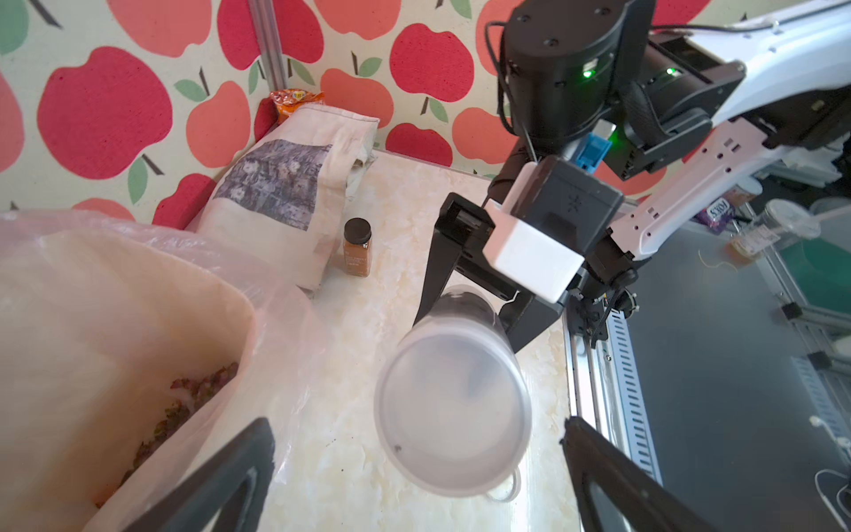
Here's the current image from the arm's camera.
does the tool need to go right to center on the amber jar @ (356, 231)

no

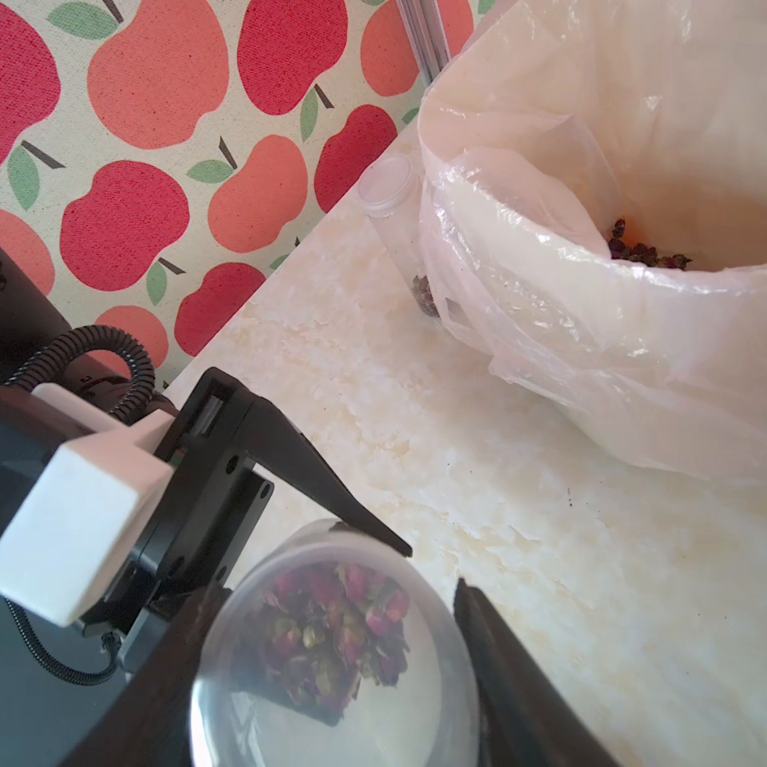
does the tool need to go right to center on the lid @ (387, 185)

yes

